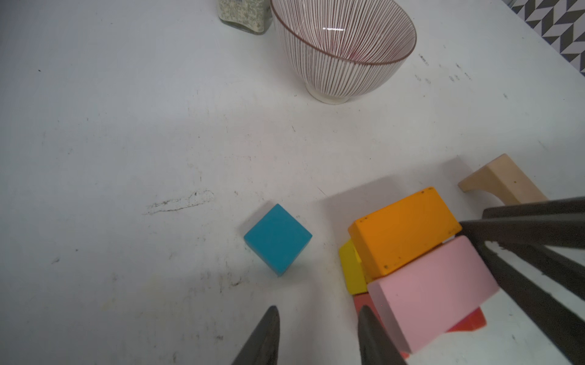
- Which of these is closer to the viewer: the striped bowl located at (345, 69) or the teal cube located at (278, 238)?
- The teal cube.
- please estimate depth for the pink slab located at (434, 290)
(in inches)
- 4 in.
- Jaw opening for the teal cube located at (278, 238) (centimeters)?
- 3 cm.
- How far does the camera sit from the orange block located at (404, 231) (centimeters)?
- 11 cm.
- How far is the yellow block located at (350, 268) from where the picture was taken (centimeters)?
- 12 cm.
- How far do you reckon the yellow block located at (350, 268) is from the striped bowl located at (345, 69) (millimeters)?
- 126 mm.
